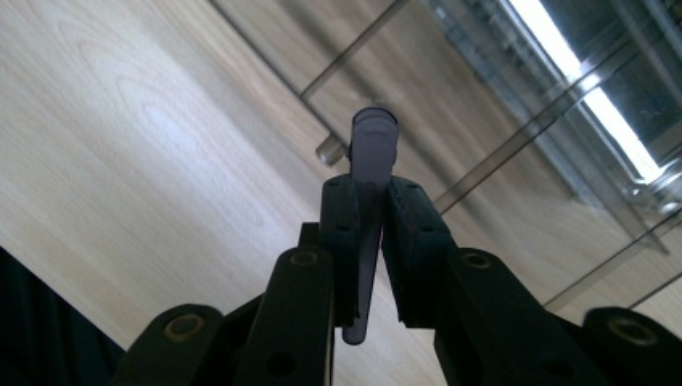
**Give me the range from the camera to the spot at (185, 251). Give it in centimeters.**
That's 23cm.

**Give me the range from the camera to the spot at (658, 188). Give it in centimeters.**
That's 22cm.

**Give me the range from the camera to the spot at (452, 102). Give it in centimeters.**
That's 21cm.

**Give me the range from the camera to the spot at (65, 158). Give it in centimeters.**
That's 22cm.

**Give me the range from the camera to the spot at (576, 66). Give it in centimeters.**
That's 21cm.

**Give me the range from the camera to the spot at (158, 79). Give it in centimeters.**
That's 21cm.

